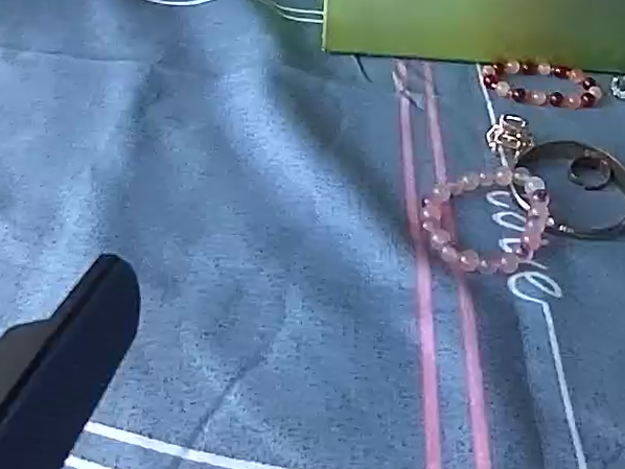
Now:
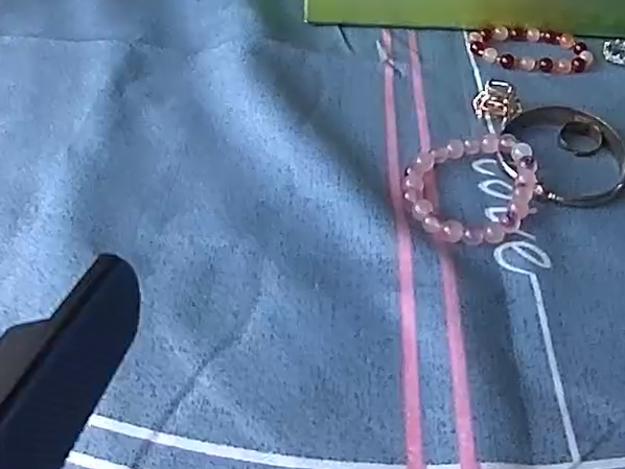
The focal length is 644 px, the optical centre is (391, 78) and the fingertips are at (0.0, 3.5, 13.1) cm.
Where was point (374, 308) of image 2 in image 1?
[395, 332]
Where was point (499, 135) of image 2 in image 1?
[512, 168]
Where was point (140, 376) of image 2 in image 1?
[169, 393]
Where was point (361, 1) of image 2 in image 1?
[379, 32]
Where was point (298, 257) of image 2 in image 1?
[322, 281]
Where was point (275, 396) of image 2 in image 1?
[302, 414]
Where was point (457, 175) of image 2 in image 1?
[472, 206]
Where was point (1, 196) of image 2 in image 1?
[25, 212]
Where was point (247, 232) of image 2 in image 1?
[271, 255]
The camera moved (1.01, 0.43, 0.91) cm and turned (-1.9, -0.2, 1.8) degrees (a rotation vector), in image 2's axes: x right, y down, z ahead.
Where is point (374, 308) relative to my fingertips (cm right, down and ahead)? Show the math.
In image 1: (395, 332)
Lens distortion: large, but it has little effect on this depth
Corrected for the turn = (395, 332) rotated by (1.9, 0.2, -1.8) degrees = (405, 307)
Disparity in x = 405 - 374 = 31 px
Pixels from centre = 405 - 391 = 14 px
Depth = (focal length · move right - pixels from centre · move ahead) / disparity = (644 · 1.01 - 14 · 0.91) / 31 = (650.44 - 12.74) / 31 = 637.7 / 31 = 20.6 cm
Right of the camera ≈ -0.6 cm
Down from the camera ≈ 7.7 cm
From the fingertips = (right, down, depth) - fingertips = (-0.6, 7.7, 20.6) - (0.0, 3.5, 13.1) = (-0.6, 4.2, 7.5) cm
Between the fingers? no
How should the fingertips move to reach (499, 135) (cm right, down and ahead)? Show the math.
In image 1: (512, 168)
Lens distortion: too large to triangulate
Depth by eye ≈ 26.9 cm
Right of the camera = (x - centre x) · depth / focal length = (499 - 391) · 26.9 / 644 = 4.5 cm
Down from the camera = (y - centre y) · depth / focal length = (135 - 78) · 26.9 / 644 = 2.4 cm
From the fingertips = (right, down, depth) - fingertips = (4.5, 2.4, 26.9) - (0.0, 3.5, 13.1) = (4.5, -1.1, 13.8) cm
Between the fingers? no
